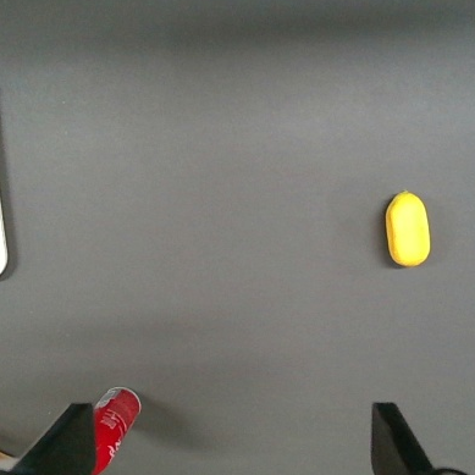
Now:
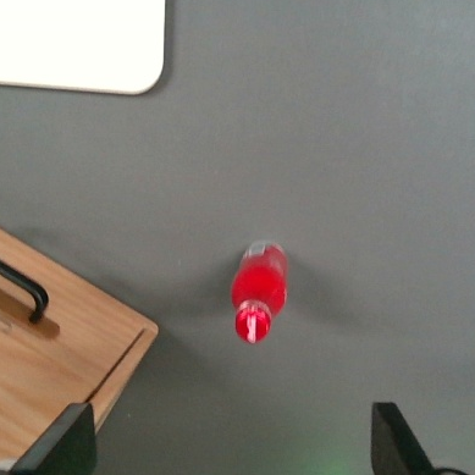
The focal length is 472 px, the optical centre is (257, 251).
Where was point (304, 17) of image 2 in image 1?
[114, 205]
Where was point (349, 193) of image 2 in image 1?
[180, 338]
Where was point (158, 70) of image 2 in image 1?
[3, 260]
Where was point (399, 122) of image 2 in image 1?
[210, 276]
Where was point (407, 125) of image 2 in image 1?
[216, 277]
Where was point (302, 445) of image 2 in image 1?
out of view
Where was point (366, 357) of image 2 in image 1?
[226, 474]
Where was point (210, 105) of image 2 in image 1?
[51, 283]
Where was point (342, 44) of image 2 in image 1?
[149, 221]
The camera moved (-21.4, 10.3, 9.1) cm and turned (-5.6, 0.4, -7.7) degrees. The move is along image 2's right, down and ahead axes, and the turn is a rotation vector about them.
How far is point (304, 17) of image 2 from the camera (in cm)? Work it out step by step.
Same point in image 1: (114, 205)
Lens distortion: small
Corrected for the turn = (114, 205) rotated by (5.6, -0.4, 7.7) degrees = (119, 138)
Parallax in x = 119 - 304 = -185 px
Pixels from centre = 119 - 257 = -138 px
Depth = (focal length * move right - pixels from centre * move ahead) / parallax = (472 * (-21.4) - (-138) * 9.1) / (-185) = (-10100.8 - (-1255.8)) / (-185) = -8845 / (-185) = 47.8 cm
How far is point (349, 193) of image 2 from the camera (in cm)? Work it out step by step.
Same point in image 1: (180, 338)
Lens distortion: small
Corrected for the turn = (180, 338) rotated by (5.6, -0.4, 7.7) degrees = (170, 280)
Parallax in x = 170 - 349 = -179 px
Pixels from centre = 170 - 257 = -87 px
Depth = (focal length * move right - pixels from centre * move ahead) / parallax = (472 * (-21.4) - (-87) * 9.1) / (-179) = (-10100.8 - (-791.7)) / (-179) = -9309.1 / (-179) = 52.0 cm
